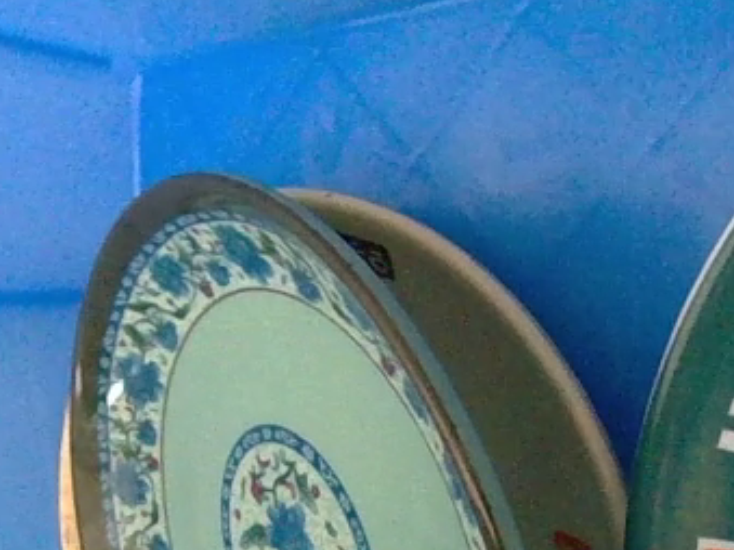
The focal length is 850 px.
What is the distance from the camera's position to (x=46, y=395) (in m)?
0.21

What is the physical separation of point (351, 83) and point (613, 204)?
0.06 meters

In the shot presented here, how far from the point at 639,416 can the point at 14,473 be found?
0.484ft

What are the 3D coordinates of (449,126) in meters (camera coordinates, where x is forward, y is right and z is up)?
(0.164, 0.016, 0.028)

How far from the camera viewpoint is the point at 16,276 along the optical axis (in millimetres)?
204

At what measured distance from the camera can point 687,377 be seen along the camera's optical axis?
0.11 m

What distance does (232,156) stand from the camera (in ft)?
0.67

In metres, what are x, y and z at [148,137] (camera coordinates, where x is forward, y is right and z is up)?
(0.222, -0.056, 0.035)

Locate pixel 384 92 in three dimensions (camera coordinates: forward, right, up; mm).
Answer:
(174, 4, 37)

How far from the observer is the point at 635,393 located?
13.9 cm

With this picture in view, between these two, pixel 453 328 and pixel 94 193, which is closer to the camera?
pixel 453 328

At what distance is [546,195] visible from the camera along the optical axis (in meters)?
0.15

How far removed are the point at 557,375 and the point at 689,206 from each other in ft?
0.11

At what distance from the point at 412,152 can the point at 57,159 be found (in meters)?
0.09

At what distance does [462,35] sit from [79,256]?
4.40 inches

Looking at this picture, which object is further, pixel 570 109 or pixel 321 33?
pixel 321 33

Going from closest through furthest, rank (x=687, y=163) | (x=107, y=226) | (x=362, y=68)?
(x=687, y=163), (x=362, y=68), (x=107, y=226)

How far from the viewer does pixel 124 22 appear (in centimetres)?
18.6

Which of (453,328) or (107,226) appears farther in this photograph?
(107,226)

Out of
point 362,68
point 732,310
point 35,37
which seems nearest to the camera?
point 732,310

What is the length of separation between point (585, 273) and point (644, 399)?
2.3 cm

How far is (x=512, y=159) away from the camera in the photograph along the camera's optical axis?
0.15 metres

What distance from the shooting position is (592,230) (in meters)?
0.14
